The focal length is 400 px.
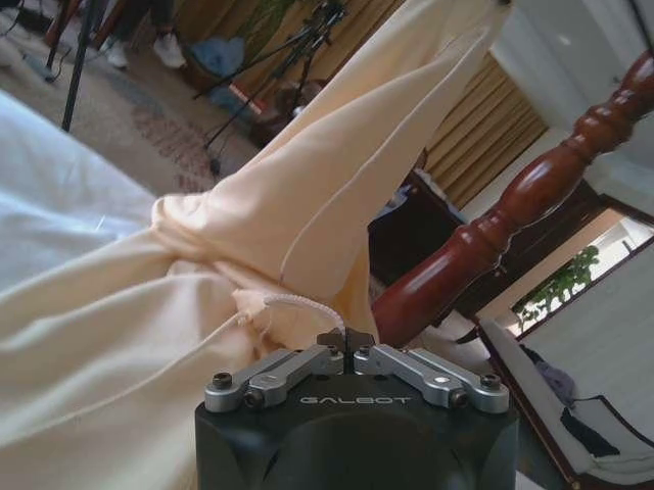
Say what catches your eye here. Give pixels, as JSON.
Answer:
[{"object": "clothes", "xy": [307, 225]}]

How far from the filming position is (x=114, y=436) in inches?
8.69

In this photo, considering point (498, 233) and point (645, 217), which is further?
point (645, 217)

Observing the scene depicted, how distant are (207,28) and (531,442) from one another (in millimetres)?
4653

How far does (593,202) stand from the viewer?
4405 millimetres

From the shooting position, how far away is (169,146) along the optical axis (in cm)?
220.8

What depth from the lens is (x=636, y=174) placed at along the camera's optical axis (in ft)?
13.867

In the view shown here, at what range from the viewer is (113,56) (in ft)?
8.019

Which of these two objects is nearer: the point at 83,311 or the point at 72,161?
the point at 83,311

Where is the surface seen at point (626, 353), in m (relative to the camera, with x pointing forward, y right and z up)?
(3.266, 2.512, -0.868)

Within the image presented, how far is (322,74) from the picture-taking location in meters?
4.167

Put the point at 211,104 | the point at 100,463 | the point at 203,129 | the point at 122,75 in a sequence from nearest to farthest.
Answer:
the point at 100,463 → the point at 122,75 → the point at 203,129 → the point at 211,104

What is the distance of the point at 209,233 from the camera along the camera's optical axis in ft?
1.135

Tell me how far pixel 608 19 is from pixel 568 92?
1235mm

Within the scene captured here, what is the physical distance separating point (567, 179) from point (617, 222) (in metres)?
4.578

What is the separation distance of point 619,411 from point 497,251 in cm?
337.5

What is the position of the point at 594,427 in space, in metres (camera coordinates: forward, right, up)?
(2.966, 2.035, -1.339)

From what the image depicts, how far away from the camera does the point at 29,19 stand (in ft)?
6.306
